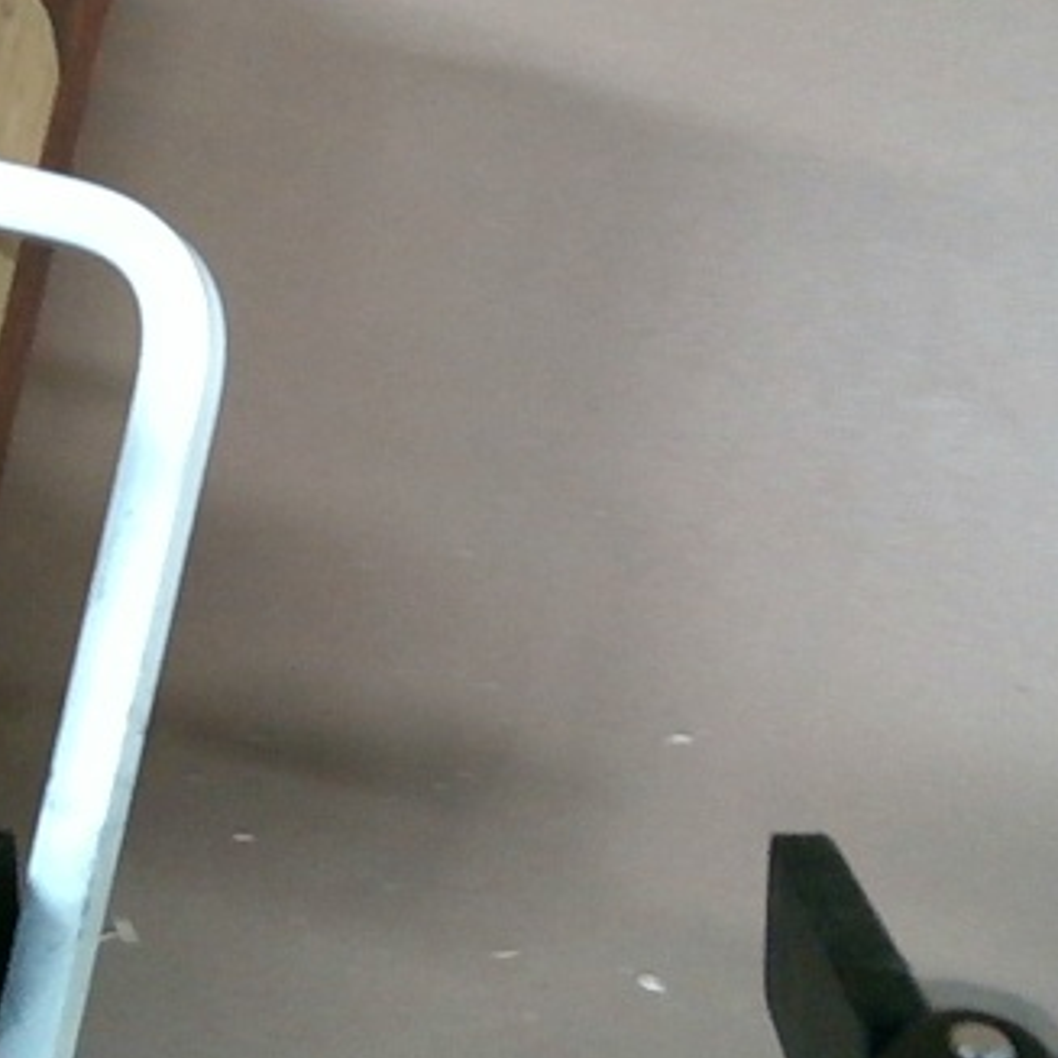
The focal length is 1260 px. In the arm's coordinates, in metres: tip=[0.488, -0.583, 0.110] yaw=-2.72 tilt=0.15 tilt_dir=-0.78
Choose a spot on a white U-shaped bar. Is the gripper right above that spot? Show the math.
White U-shaped bar: at (8, 198)
Where the gripper would land: (461, 729)
Gap right in the picture ≈ -0.039 m
Gap up in the picture ≈ 0.087 m
Picture right, in the arm's axes = (cos(yaw), sin(yaw)) = (cos(-2.72), sin(-2.72)) = (-0.912, -0.409)
Picture up, in the arm's axes = (-sin(yaw), cos(yaw)) = (0.409, -0.912)
Move = gap right · picture right + gap up · picture up = -0.039 · (-0.912, -0.409) + 0.087 · (0.409, -0.912) = (0.071, -0.063) m
Target = tip + move = (0.488, -0.583) + (0.071, -0.063) = (0.559, -0.646) m
Length of the move = √(0.071² + (-0.063)²) = 0.095 m
Lined up (within 0.02 m)? 0.095 ≥ 0.02, so no
